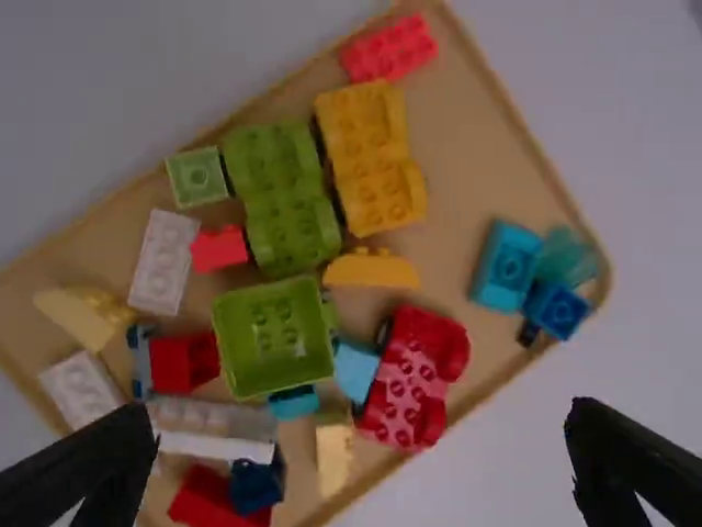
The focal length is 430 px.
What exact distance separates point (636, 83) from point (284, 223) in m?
0.29

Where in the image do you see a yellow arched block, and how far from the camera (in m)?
(372,271), 0.274 m

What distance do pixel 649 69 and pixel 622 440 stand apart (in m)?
0.36

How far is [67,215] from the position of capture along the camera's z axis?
11.01 inches

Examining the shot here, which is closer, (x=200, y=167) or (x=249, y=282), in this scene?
(x=200, y=167)

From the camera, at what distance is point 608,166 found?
329mm

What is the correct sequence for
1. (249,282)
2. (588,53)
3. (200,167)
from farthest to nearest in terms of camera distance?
(588,53) > (249,282) > (200,167)

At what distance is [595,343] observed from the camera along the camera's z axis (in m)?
0.34

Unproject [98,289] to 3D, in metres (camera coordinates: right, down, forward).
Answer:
(-0.172, 0.014, 0.278)

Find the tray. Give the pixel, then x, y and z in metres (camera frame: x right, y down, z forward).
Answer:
(483, 144), at (0.090, -0.090, 0.312)

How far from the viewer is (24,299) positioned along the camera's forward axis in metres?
0.28

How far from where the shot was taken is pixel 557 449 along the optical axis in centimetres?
33.6

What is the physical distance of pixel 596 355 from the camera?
336 millimetres

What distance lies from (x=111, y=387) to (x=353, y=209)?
7.73 inches

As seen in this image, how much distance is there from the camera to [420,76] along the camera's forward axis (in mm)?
303

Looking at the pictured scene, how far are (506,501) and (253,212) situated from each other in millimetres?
290

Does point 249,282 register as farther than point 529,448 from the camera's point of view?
No

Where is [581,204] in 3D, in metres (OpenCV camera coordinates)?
(0.170, -0.049, 0.328)

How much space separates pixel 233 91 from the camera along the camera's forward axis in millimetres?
291
